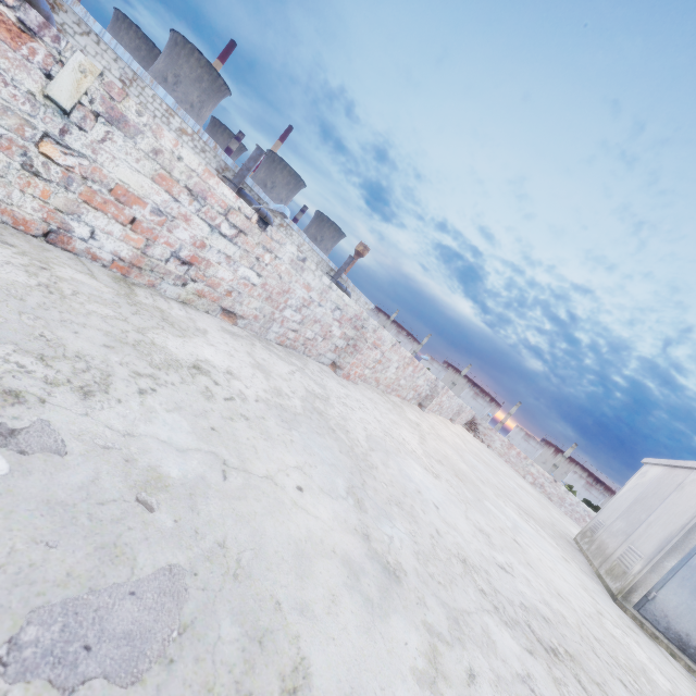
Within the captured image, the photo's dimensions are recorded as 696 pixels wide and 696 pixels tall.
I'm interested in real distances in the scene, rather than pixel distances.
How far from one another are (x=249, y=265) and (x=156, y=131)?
1.01 meters

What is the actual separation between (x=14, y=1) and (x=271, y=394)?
1.89 m

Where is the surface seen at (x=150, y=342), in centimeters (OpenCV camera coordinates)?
(-91, -3, 160)

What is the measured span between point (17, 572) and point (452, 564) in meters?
1.89

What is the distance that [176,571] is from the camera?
777mm

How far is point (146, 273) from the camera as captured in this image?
2.12 meters

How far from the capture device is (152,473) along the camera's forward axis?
965mm

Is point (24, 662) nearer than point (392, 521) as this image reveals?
Yes

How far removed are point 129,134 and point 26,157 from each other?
428 mm

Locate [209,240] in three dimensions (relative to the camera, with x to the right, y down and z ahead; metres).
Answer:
(-0.90, -0.69, 2.26)

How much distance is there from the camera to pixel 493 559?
245 cm

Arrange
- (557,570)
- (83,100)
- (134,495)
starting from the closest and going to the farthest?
(134,495) < (83,100) < (557,570)

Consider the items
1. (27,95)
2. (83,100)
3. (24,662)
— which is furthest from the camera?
(83,100)

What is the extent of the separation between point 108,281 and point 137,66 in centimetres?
2046

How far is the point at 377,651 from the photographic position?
99 centimetres

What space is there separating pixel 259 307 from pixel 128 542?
230 cm

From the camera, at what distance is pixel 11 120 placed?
1.39 metres

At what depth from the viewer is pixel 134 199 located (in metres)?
1.84

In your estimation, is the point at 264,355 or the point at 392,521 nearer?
the point at 392,521

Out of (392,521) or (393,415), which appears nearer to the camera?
(392,521)

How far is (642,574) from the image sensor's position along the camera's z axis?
4.38 metres

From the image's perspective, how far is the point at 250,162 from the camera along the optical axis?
20.9 meters

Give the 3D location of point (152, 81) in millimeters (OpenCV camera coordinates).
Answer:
(-9238, -12635, 16469)
